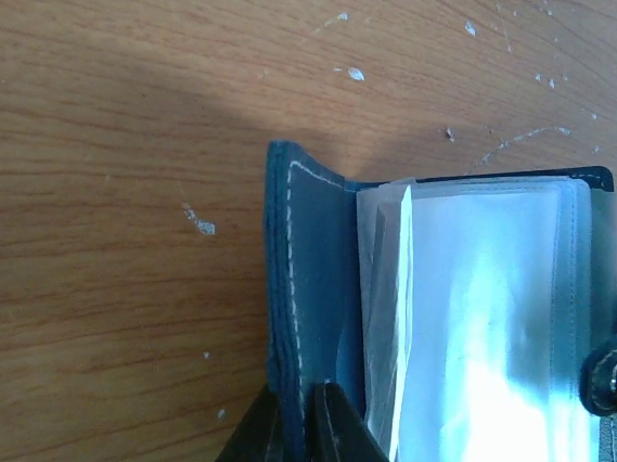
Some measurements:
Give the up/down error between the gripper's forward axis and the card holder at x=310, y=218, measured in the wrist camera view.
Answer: up by 4.1 cm
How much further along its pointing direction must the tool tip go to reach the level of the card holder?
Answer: 1.4 cm
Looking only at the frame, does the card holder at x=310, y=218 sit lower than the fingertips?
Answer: no
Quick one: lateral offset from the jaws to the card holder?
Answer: right by 0.2 cm
